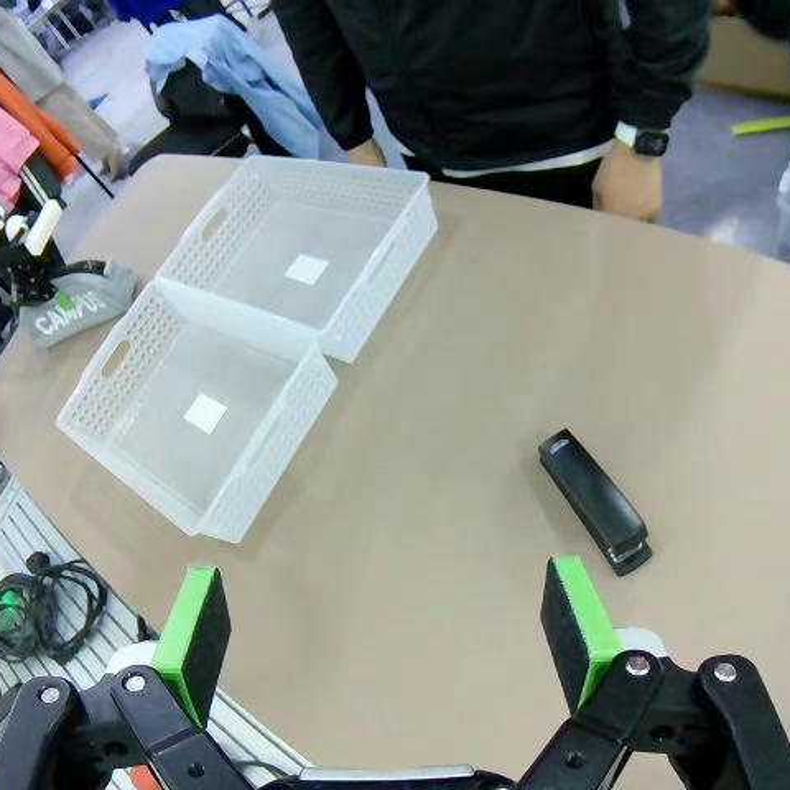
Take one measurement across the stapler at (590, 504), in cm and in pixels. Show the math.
True size ≈ 3.4 cm
Endpoints: (576, 514), (616, 487)
Size in pixels = √((616 − 576)² + (514 − 487)²) = 48 px
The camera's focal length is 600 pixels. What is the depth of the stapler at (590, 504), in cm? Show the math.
Distance = focal length × true size / size in pixels = 600 × 3.4 / 48 = 42.5 cm
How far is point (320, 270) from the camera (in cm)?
68.8
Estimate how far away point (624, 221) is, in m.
0.563
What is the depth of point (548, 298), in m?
0.556
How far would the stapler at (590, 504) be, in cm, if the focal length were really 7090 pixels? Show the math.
Distance = focal length × true size / size in pixels = 7090 × 3.4 / 48 = 502.2 cm
